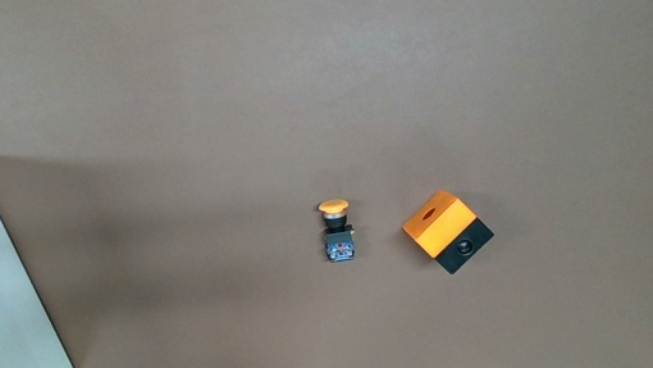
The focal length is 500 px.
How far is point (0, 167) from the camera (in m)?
0.670
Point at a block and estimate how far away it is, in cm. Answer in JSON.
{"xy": [446, 228], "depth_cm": 58.6}
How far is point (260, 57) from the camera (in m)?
0.629
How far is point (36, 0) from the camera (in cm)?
62.8
